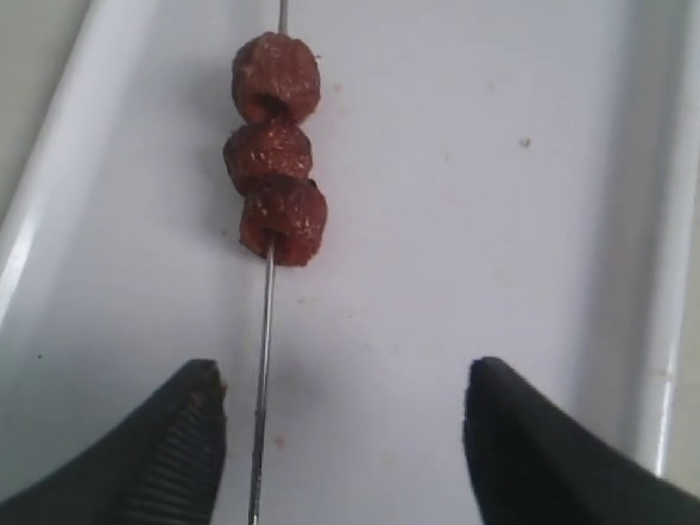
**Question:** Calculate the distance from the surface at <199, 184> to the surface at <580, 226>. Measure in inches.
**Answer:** approx 4.5 in

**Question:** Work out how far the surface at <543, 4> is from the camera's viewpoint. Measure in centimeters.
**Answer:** 17.9 cm from the camera.

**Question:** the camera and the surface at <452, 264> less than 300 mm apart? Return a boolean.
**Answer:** true

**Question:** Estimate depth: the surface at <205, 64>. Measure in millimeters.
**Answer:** The depth is 197 mm.

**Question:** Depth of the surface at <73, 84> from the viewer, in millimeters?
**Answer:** 195 mm, roughly.

